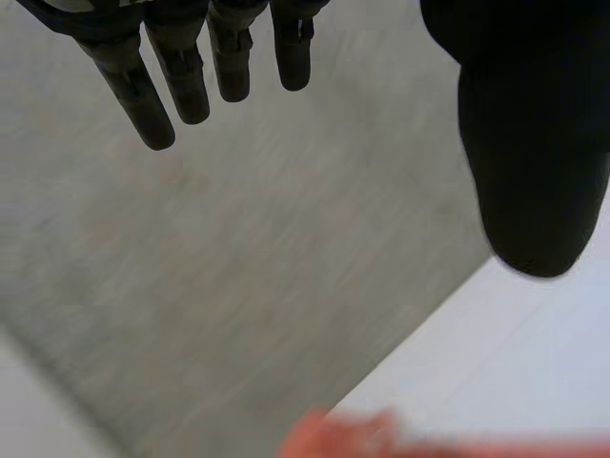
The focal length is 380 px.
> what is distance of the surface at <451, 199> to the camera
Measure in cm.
60.5 cm.
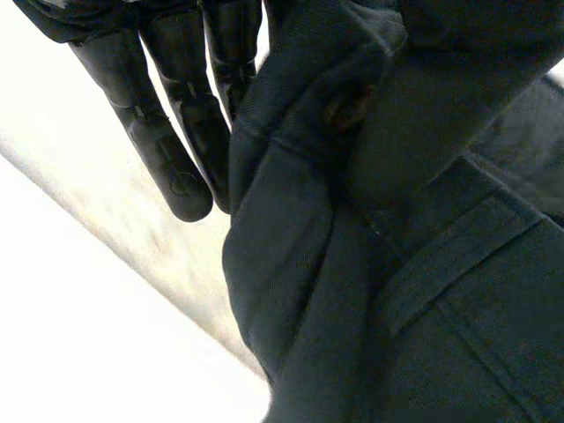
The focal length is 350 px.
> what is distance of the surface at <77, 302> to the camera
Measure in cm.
39.7 cm.
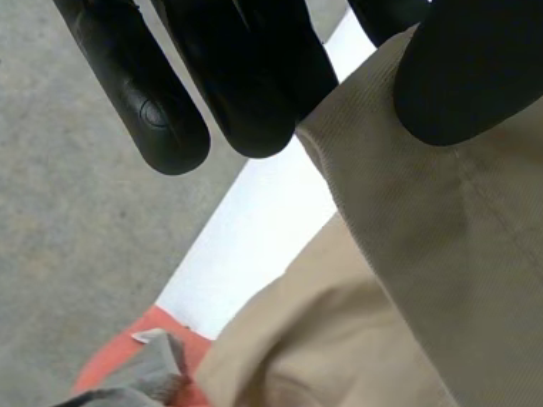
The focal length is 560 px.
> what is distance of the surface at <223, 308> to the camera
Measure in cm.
59.3 cm.
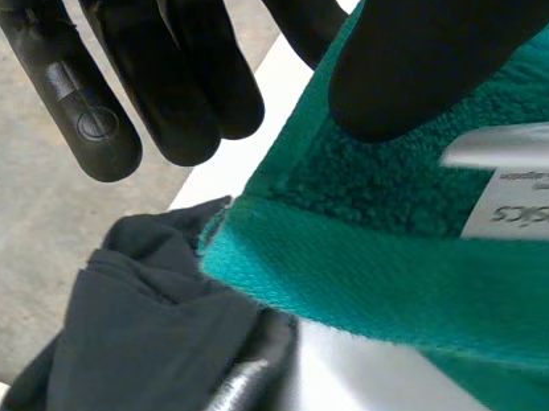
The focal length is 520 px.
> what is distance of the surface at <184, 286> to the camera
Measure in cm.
32.9 cm.
